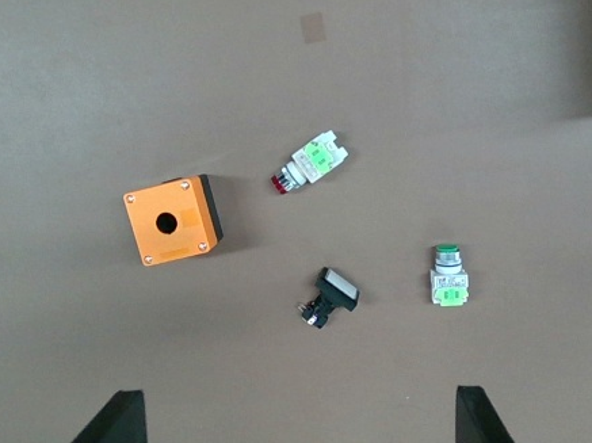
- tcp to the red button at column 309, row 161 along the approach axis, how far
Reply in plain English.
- Measured along the approach axis, the fingertips are short of the red button at column 309, row 161 by 15.6 in.
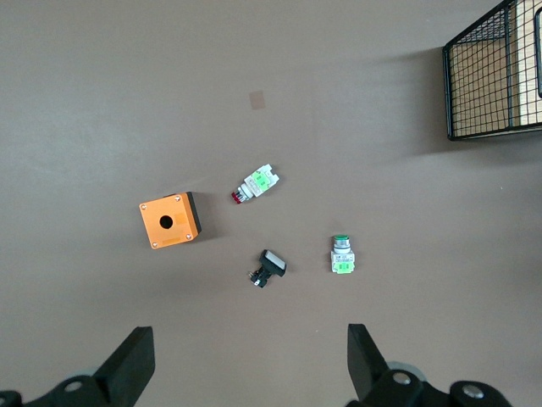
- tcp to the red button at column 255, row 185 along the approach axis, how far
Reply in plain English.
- Measured along the approach axis, the fingertips are short of the red button at column 255, row 185 by 15.6 in.
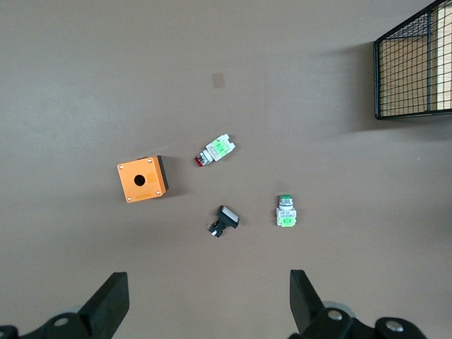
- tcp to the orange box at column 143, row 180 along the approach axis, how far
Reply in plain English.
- Measured along the approach axis, the fingertips are short of the orange box at column 143, row 180 by 14.7 in.
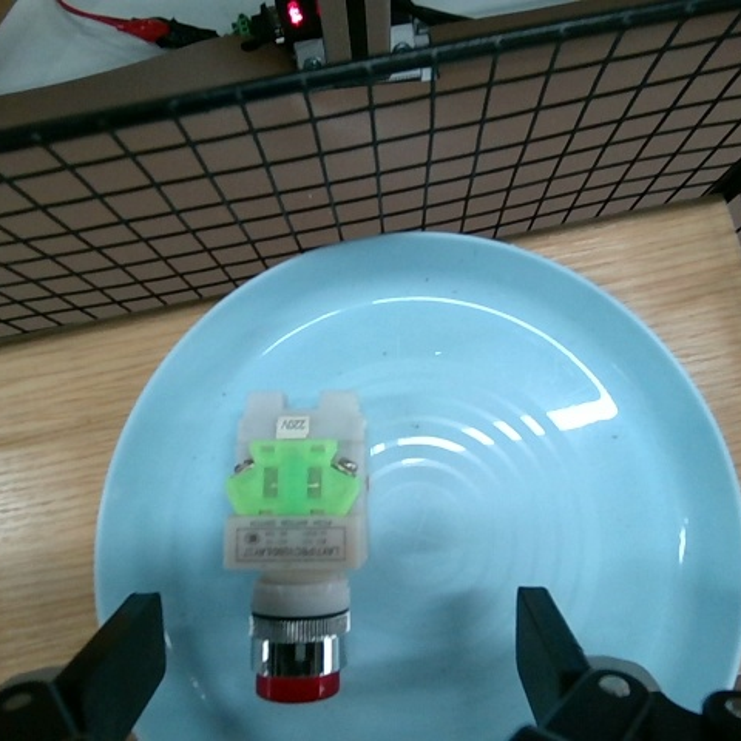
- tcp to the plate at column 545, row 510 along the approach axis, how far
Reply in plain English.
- Measured along the approach axis, the fingertips are short of the plate at column 545, row 510 by 1.1 in.
